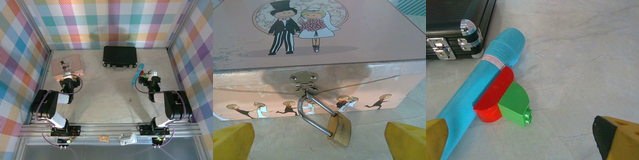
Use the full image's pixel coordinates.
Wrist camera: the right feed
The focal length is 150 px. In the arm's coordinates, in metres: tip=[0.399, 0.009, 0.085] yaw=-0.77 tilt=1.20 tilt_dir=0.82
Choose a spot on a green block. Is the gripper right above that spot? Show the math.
Green block: at (516, 109)
Where the gripper would land: (525, 154)
Gap right in the image ≈ -0.006 m
Gap up in the image ≈ 0.032 m
Image right, in the arm's axes = (cos(yaw), sin(yaw)) = (cos(-0.77), sin(-0.77)) = (0.718, -0.696)
Image up, in the arm's axes = (-sin(yaw), cos(yaw)) = (0.696, 0.718)
Move = gap right × image right + gap up × image up = -0.006 × (0.718, -0.696) + 0.032 × (0.696, 0.718) = (0.018, 0.027) m
Target = tip + move = (0.399, 0.009) + (0.018, 0.027) = (0.417, 0.036) m
Length of the move = √(0.018² + 0.027²) = 0.032 m
Lined up (within 0.02 m)? 0.032 ≥ 0.02, so no
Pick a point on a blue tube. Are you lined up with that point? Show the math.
Blue tube: at (484, 77)
Where the gripper would land: (525, 154)
Gap right in the image ≈ -0.043 m
Gap up in the image ≈ 0.071 m
Image right, in the arm's axes = (cos(yaw), sin(yaw)) = (cos(-0.77), sin(-0.77)) = (0.718, -0.696)
Image up, in the arm's axes = (-sin(yaw), cos(yaw)) = (0.696, 0.718)
Move = gap right × image right + gap up × image up = -0.043 × (0.718, -0.696) + 0.071 × (0.696, 0.718) = (0.019, 0.081) m
Target = tip + move = (0.399, 0.009) + (0.019, 0.081) = (0.418, 0.090) m
Length of the move = √(0.019² + 0.081²) = 0.083 m
Lined up (within 0.02 m)? 0.083 ≥ 0.02, so no
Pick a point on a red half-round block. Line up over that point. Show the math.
Red half-round block: at (492, 99)
Where the gripper would land: (525, 154)
Gap right in the image ≈ -0.031 m
Gap up in the image ≈ 0.044 m
Image right, in the arm's axes = (cos(yaw), sin(yaw)) = (cos(-0.77), sin(-0.77)) = (0.718, -0.696)
Image up, in the arm's axes = (-sin(yaw), cos(yaw)) = (0.696, 0.718)
Move = gap right × image right + gap up × image up = -0.031 × (0.718, -0.696) + 0.044 × (0.696, 0.718) = (0.008, 0.053) m
Target = tip + move = (0.399, 0.009) + (0.008, 0.053) = (0.407, 0.062) m
Length of the move = √(0.008² + 0.053²) = 0.054 m
Lined up before the move (within 0.02 m)? 0.054 ≥ 0.02, so no
